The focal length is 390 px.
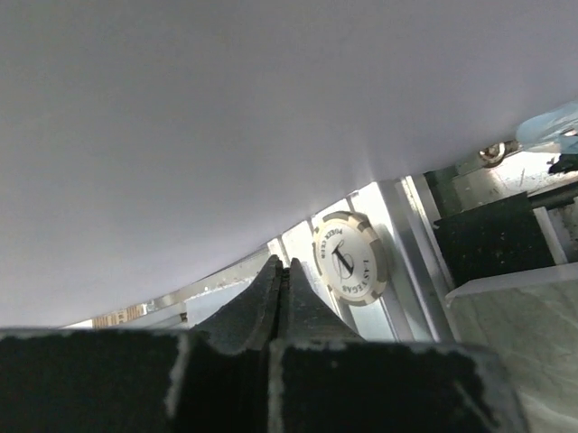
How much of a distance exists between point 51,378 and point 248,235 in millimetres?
154

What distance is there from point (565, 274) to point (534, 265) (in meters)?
0.018

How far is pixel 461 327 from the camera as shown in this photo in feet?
0.420

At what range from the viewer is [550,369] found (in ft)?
0.351

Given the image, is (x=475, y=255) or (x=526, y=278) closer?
(x=526, y=278)

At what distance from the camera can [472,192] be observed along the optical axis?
0.540 ft

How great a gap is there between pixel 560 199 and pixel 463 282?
46 millimetres

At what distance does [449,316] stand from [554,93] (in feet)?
0.259

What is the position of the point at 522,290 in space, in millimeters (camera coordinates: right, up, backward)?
(67, -21, -109)

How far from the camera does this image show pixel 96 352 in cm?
3.3

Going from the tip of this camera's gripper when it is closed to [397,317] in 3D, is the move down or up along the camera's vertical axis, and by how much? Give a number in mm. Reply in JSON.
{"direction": "down", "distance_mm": 21}

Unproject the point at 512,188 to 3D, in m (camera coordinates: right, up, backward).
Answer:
(0.089, 0.011, -0.151)

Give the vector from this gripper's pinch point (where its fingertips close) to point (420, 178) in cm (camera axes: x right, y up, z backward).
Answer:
(5.4, 3.4, -0.6)

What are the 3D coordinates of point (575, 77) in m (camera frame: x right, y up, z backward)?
(0.074, 0.036, -0.097)

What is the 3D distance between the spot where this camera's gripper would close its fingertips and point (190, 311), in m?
0.217

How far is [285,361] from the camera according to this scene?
34mm

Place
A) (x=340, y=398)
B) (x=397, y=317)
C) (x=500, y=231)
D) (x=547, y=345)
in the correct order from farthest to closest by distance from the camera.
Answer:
(x=397, y=317) > (x=500, y=231) > (x=547, y=345) > (x=340, y=398)

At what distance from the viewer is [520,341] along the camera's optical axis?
0.369 feet

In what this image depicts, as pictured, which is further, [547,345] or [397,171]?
[397,171]

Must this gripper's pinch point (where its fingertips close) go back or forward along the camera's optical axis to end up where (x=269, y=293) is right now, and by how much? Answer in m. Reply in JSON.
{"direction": "back", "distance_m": 0.045}

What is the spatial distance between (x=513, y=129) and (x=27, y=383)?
5.71 inches

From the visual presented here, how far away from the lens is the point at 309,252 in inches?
7.25

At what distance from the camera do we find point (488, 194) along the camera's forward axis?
0.160m

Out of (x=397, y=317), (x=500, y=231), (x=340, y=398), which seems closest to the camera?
(x=340, y=398)

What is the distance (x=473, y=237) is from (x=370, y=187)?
4.1 centimetres

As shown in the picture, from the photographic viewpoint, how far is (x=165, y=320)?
37.8 centimetres
